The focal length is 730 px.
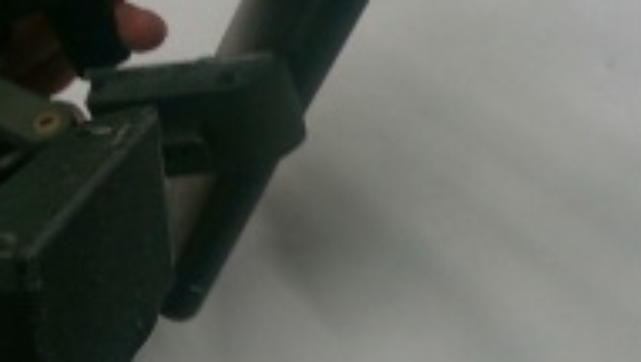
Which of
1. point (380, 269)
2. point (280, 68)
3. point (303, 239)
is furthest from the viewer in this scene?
point (303, 239)

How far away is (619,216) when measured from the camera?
0.211 metres

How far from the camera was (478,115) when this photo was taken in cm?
25.4

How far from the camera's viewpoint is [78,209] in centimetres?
7.9

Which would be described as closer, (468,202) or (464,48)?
(468,202)

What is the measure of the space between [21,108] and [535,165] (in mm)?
155

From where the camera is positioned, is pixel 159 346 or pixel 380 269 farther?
pixel 159 346

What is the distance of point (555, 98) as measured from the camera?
24.2cm

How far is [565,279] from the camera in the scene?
209mm

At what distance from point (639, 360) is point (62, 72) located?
0.186m

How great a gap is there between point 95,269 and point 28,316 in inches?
0.45

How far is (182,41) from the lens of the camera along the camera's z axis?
1.192ft

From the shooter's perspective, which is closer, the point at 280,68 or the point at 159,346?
the point at 280,68

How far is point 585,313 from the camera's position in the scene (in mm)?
201

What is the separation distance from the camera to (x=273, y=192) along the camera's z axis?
0.283 meters

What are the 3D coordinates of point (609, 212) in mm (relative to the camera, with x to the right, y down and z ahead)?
(87, 10, 212)

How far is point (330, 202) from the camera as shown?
267mm

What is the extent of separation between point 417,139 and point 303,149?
0.049m

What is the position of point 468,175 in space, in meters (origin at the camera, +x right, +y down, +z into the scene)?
(0.050, -0.002, 0.244)

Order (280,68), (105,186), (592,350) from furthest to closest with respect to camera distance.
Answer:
1. (592,350)
2. (280,68)
3. (105,186)

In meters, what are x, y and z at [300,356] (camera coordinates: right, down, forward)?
(-0.006, 0.057, 0.240)

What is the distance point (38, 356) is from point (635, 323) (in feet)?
0.546

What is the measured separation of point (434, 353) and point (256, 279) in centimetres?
7.6
